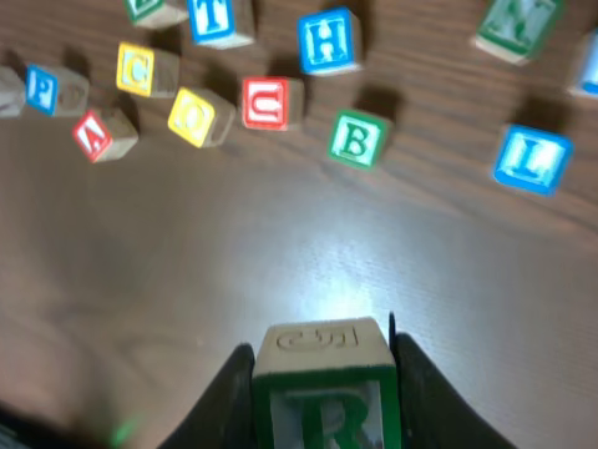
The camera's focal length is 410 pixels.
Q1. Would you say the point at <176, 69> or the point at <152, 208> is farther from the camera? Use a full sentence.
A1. Between the point at <176, 69> and the point at <152, 208>, the greater distance from the camera belongs to the point at <152, 208>.

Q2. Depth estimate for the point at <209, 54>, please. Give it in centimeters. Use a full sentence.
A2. Along the camera's viewing axis, the point at <209, 54> is 29.2cm out.

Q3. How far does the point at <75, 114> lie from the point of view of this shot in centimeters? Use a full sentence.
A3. The point at <75, 114> lies at roughly 33.9cm from the camera.

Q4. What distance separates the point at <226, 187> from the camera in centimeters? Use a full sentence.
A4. Measured from the camera, the point at <226, 187> is 31.7cm away.

